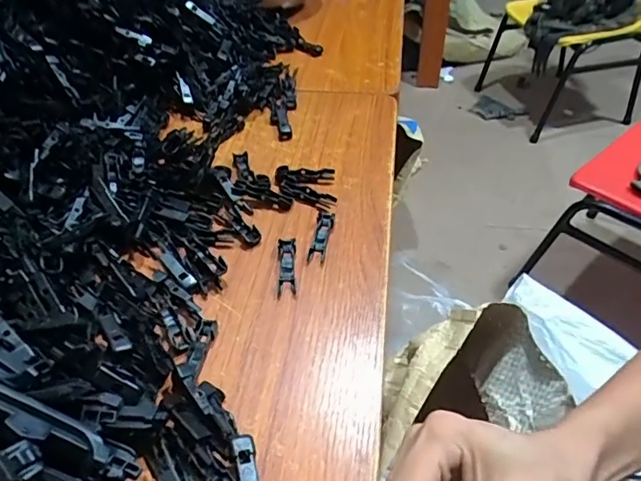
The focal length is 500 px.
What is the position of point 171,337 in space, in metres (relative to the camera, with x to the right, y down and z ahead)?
(-0.101, 0.066, 0.340)

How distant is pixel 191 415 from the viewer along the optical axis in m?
0.29

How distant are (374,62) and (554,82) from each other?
1.79m

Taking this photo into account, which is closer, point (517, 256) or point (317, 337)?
point (317, 337)

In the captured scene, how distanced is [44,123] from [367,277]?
0.31m

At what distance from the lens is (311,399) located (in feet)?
1.02

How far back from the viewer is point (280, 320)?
352 millimetres

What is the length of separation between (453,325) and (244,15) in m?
0.52

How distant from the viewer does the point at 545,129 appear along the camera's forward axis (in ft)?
5.90

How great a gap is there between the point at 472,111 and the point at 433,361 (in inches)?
66.74

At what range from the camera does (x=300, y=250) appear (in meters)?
0.40

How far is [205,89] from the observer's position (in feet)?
1.87

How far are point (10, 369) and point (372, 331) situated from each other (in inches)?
8.37

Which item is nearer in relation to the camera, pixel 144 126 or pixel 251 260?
pixel 251 260

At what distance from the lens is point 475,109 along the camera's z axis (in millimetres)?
1867

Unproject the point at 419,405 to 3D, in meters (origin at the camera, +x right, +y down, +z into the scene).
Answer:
(0.067, 0.111, 0.337)

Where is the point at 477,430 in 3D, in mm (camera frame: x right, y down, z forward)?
(72, 87, 228)

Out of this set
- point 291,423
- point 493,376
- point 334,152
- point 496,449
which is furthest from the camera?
point 334,152

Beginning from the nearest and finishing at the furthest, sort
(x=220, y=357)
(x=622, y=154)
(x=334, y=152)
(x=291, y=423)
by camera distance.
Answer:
(x=291, y=423)
(x=220, y=357)
(x=334, y=152)
(x=622, y=154)

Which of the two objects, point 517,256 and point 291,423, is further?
point 517,256

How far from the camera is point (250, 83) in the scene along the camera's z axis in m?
0.57

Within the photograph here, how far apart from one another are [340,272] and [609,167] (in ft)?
2.91

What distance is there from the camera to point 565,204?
5.939ft
